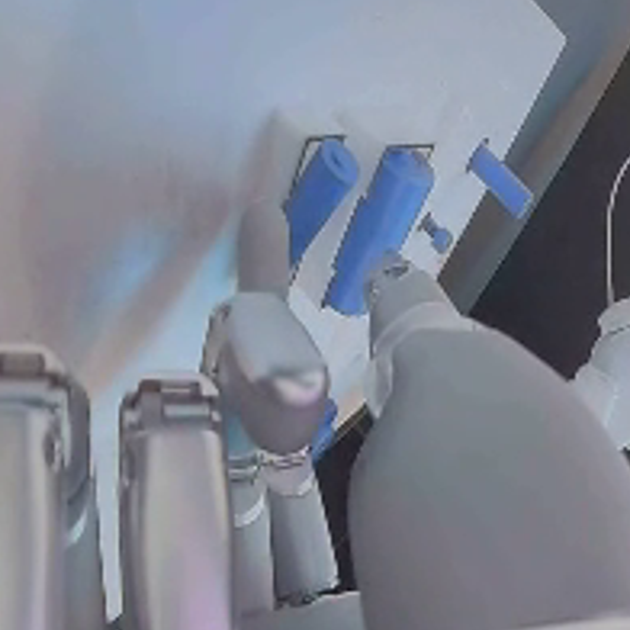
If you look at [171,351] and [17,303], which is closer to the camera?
[17,303]

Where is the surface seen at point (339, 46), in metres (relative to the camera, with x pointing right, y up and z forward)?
(0.007, 0.067, 0.126)

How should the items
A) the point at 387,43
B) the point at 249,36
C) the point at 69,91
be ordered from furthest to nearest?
the point at 387,43 > the point at 249,36 > the point at 69,91

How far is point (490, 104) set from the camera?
0.773 ft

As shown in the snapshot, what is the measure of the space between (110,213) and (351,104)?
0.286ft

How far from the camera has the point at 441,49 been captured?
16.6 centimetres

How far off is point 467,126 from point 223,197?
16.4 cm

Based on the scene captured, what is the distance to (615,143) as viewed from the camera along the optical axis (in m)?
0.587

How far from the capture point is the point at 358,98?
14.7 cm

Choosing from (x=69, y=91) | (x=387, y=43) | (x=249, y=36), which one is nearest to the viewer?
(x=69, y=91)

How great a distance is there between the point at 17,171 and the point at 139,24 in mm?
35

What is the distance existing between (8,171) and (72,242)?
2.4 cm

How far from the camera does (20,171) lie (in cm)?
7.7

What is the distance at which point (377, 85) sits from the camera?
150 mm

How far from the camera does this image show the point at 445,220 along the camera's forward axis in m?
0.293

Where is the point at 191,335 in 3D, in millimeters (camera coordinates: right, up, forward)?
(-46, -6, 157)

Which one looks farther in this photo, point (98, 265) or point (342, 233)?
point (342, 233)

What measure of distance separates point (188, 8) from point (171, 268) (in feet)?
0.207

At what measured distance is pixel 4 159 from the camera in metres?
0.073

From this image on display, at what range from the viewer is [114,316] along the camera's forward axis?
12.2cm

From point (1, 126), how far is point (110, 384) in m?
0.084

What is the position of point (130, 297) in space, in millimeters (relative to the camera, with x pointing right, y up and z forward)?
(-55, 5, 122)

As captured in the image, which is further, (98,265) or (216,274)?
(216,274)
